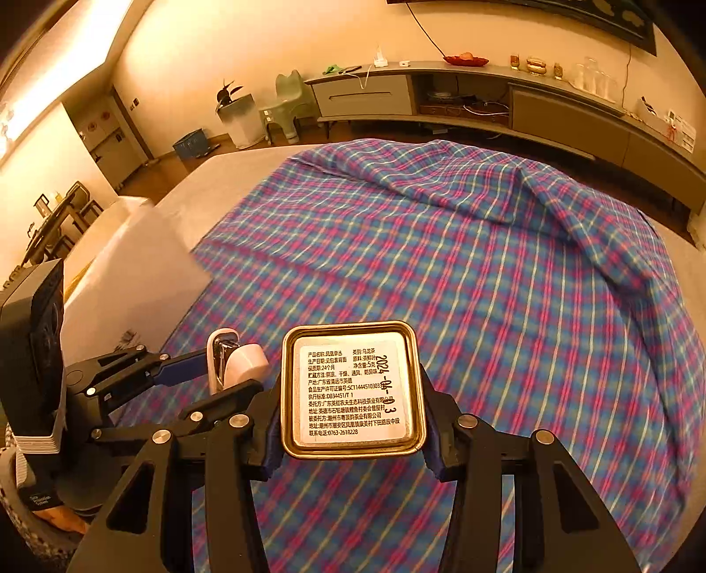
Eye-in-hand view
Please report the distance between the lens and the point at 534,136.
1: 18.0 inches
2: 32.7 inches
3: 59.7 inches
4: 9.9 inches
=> 2
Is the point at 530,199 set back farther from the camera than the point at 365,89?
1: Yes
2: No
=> 2
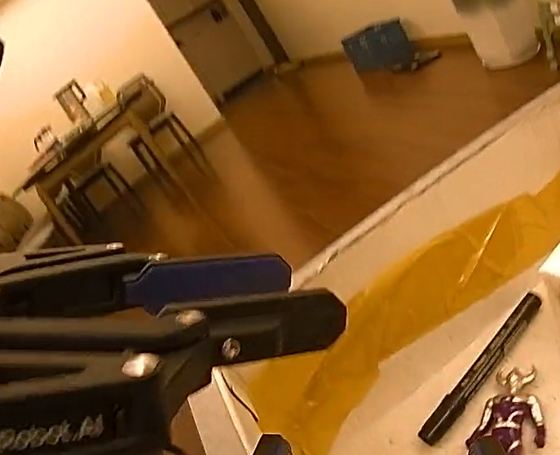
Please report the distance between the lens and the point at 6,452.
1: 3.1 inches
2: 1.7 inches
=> 1
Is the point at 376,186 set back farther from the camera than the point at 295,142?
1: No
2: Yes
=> 1
